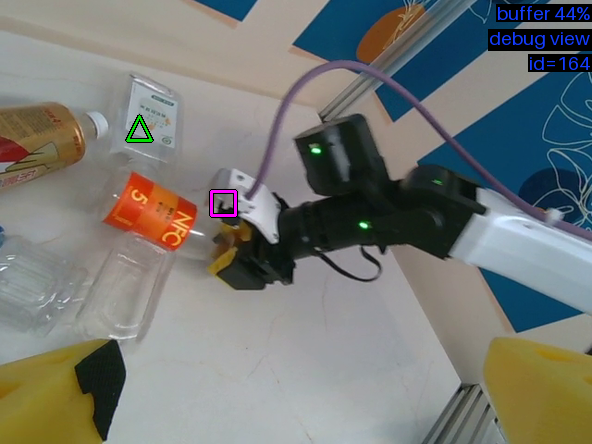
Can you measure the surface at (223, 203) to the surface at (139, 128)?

~17.9 centimeters

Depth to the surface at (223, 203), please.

~33.6 centimeters

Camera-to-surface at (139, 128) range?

~43.0 centimeters

